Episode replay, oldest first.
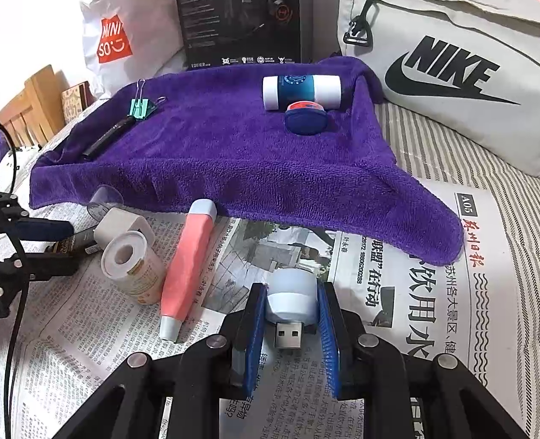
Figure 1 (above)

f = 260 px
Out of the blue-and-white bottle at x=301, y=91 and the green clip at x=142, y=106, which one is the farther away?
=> green clip
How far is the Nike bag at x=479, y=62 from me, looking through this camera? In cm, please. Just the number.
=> 15.1
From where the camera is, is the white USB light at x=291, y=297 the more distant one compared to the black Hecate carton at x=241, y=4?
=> no
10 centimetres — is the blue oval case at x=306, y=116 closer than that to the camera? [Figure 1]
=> no
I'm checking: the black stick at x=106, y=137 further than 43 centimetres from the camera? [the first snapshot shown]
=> no
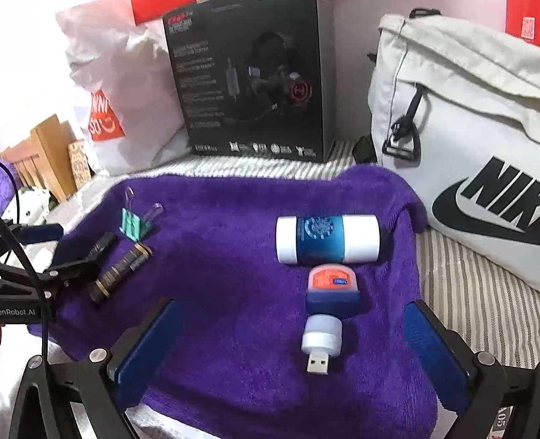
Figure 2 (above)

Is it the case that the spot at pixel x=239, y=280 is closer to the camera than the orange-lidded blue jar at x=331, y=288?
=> no
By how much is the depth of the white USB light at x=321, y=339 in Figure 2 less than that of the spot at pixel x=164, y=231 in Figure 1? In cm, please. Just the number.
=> 3.1
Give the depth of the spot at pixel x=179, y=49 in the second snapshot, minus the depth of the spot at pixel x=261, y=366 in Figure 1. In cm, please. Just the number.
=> 18.1
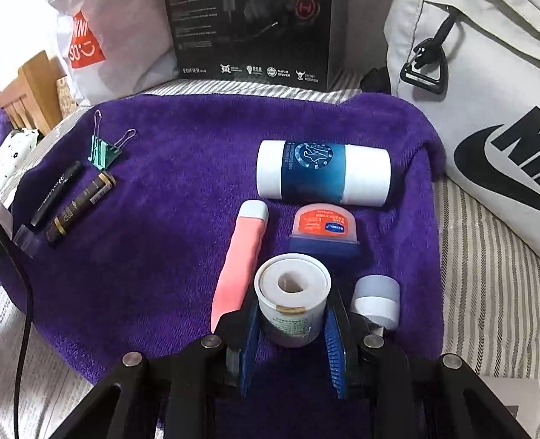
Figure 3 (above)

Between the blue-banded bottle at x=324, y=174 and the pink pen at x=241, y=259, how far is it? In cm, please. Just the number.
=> 6.2
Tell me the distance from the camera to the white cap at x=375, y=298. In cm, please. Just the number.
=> 10.0
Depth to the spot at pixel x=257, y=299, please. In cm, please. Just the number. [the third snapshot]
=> 10.3
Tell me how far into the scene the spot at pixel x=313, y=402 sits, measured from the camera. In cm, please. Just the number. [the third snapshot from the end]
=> 8.9
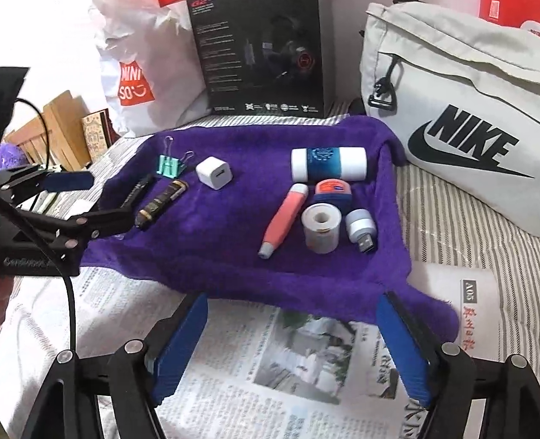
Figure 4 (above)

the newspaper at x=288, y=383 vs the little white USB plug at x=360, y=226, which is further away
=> little white USB plug
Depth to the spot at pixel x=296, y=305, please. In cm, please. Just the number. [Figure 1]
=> 10.3
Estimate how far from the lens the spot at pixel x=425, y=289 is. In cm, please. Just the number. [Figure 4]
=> 17.1
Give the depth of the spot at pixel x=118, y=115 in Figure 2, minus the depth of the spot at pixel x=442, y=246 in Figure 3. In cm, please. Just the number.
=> 15.8
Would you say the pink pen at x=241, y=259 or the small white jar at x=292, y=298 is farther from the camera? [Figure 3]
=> pink pen
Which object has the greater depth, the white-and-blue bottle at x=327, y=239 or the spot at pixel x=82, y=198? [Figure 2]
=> spot at pixel x=82, y=198
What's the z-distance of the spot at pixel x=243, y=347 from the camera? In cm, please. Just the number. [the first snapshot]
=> 7.3
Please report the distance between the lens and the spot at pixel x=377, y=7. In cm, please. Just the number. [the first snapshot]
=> 19.9
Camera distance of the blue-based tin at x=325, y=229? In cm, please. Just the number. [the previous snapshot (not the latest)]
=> 12.6
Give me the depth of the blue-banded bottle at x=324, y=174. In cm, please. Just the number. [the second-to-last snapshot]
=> 13.7
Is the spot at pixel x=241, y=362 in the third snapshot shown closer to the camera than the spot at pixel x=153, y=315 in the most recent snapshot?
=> yes
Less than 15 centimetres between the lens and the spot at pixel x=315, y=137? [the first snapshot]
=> no
